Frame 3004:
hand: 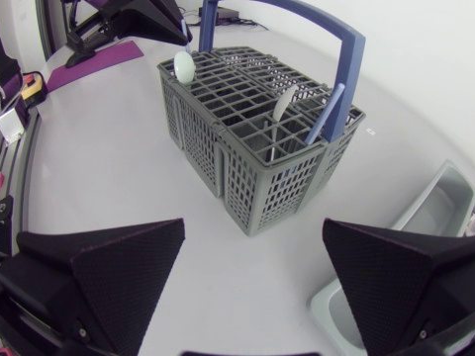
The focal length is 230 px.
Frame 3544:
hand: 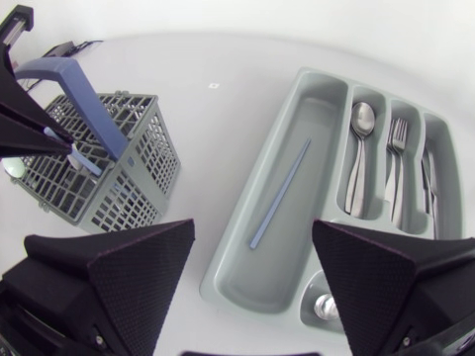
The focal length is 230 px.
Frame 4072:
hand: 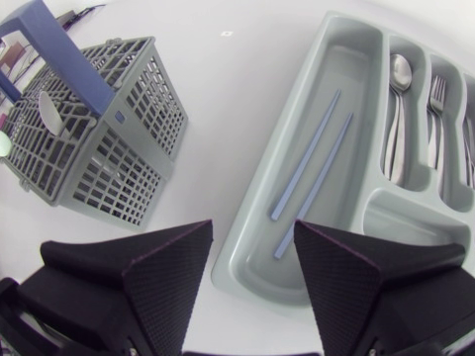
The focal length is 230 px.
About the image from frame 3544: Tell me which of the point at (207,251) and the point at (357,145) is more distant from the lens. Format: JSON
{"value": "point at (357,145)"}
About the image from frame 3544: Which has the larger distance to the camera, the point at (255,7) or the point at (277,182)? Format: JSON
{"value": "point at (255,7)"}
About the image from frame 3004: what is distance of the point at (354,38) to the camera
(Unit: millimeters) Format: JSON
{"value_mm": 110}
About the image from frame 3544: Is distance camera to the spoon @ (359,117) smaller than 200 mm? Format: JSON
{"value": false}
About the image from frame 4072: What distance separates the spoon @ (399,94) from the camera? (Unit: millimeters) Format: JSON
{"value_mm": 218}
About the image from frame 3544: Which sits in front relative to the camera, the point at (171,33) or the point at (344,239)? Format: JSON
{"value": "point at (344,239)"}
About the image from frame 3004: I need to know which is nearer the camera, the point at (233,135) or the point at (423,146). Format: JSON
{"value": "point at (233,135)"}
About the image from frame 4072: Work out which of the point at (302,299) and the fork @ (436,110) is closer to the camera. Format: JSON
{"value": "point at (302,299)"}
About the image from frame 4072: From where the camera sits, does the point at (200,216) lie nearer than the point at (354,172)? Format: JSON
{"value": false}
